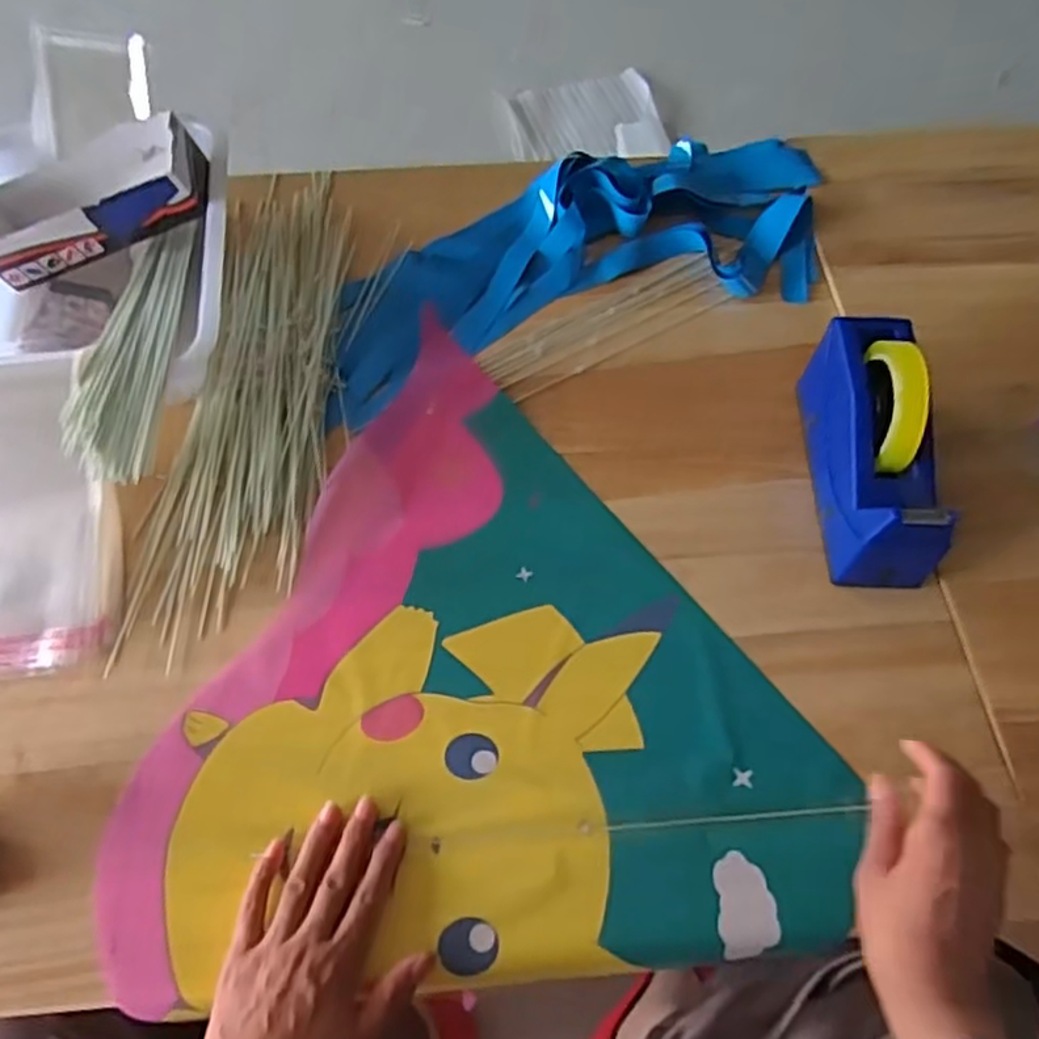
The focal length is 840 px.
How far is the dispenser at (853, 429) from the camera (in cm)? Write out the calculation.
Edge pixels: (849, 316), (899, 588)
Real size: about 21.7 cm
Apparent size = sqrt((899 - 849)^2 + (588 - 316)^2) = 277 px
Depth = focal length * real size / apparent size = 840 * 21.7 / 277 = 65.8 cm
